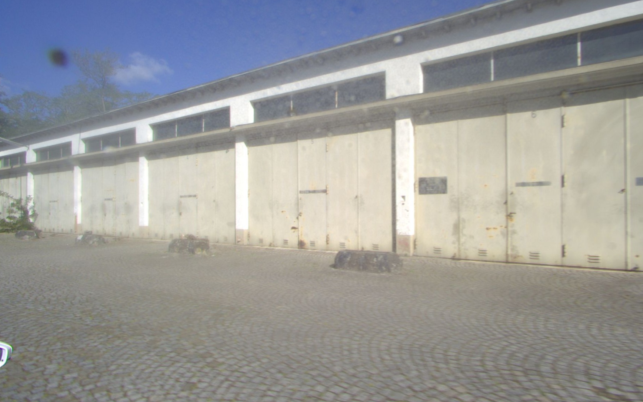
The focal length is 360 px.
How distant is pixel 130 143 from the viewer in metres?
17.1

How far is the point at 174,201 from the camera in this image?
15.1 meters

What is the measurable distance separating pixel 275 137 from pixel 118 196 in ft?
32.3

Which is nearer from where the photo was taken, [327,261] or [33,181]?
[327,261]

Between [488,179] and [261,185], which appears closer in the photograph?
[488,179]

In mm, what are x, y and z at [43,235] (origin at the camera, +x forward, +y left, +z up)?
(18056, 13409, -1589)

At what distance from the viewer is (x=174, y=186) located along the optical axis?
49.5ft

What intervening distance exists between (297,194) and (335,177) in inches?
58.4

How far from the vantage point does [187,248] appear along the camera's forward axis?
10.7 metres

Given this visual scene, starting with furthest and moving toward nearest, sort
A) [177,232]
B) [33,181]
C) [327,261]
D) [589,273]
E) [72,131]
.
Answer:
[33,181]
[72,131]
[177,232]
[327,261]
[589,273]

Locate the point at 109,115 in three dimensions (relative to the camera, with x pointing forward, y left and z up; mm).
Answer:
(17441, 9913, 3853)

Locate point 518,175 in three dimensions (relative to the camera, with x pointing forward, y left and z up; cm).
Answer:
(805, -444, 54)

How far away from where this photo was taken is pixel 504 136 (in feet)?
26.9

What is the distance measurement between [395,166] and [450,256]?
8.67ft

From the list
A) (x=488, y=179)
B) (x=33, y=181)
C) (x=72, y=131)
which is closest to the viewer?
(x=488, y=179)

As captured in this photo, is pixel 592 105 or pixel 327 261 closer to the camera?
pixel 592 105

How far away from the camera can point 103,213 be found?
1827 centimetres

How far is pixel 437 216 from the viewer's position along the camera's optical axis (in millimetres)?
9039

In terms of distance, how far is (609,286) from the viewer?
622cm

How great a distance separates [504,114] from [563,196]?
2.15 metres

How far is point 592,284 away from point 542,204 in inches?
76.9

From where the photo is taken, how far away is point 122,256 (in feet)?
35.6

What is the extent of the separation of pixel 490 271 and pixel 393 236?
8.82ft
